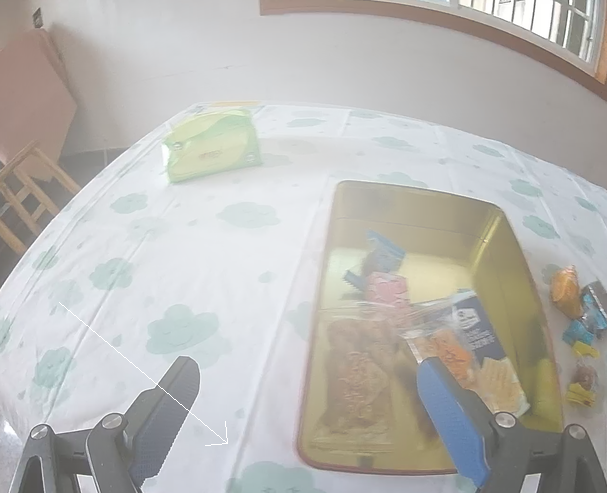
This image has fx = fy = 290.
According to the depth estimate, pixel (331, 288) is 24.5 centimetres from the camera.
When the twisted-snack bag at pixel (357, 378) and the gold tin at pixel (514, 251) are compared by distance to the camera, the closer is the twisted-snack bag.
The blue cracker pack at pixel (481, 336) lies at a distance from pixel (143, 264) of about 32.0 centimetres.
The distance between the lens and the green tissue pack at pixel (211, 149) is 35.6 centimetres.
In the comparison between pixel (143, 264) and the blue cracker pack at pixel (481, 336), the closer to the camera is the blue cracker pack at pixel (481, 336).
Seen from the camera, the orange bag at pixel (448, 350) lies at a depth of 16.5 centimetres.
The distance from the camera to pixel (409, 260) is 26.6 centimetres.
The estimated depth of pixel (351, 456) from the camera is 15.0 centimetres.
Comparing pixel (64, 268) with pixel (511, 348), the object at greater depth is pixel (64, 268).
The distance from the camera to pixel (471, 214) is 26.5 centimetres.
